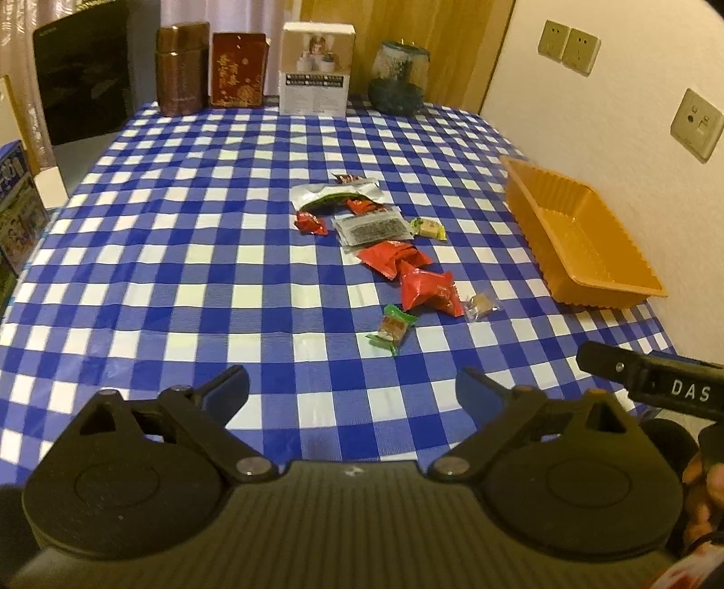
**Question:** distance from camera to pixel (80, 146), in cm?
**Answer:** 66.2cm

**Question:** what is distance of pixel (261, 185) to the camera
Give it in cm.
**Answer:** 42.8cm

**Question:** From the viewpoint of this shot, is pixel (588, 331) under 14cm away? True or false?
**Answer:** False

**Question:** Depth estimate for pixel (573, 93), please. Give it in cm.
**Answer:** 48.6cm

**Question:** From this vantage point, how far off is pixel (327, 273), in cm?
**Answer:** 34.0cm

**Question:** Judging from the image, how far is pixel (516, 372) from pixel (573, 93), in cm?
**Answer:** 58.6cm

